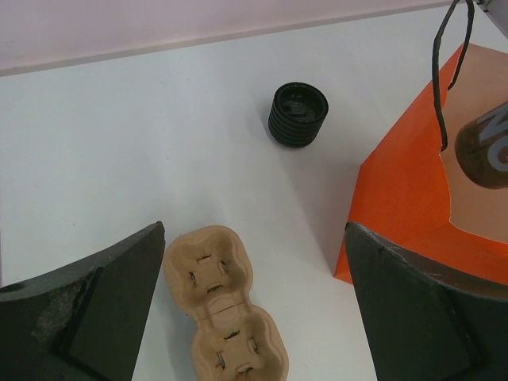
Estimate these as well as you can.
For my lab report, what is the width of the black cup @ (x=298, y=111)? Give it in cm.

8cm.

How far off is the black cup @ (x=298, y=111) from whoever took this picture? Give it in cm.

52cm.

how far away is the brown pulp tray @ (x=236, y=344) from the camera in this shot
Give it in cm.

39cm.

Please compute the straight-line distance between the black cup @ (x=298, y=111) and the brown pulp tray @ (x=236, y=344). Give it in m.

0.36m.

